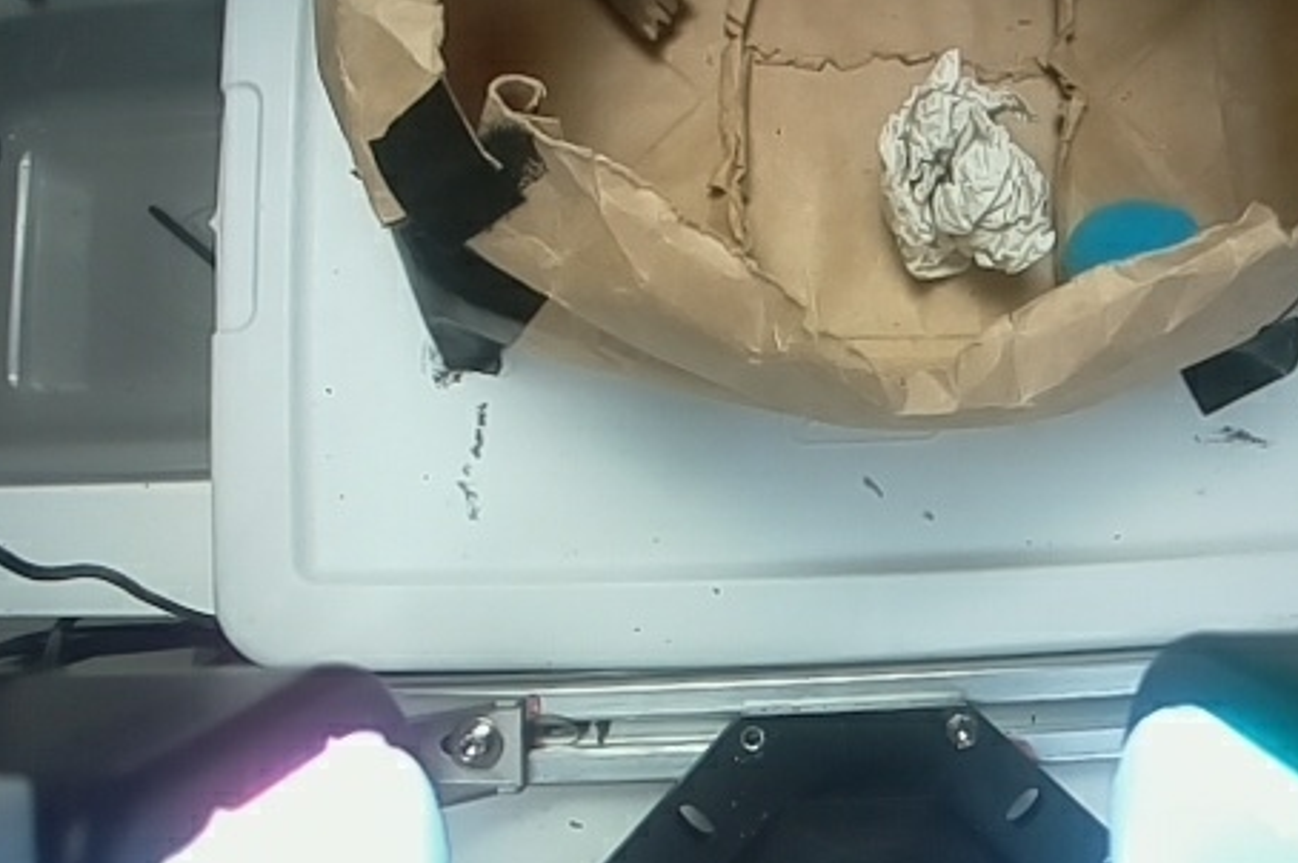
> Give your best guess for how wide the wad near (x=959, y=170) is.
42 millimeters
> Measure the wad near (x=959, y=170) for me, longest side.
60 millimeters
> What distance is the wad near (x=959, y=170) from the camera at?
266 millimeters
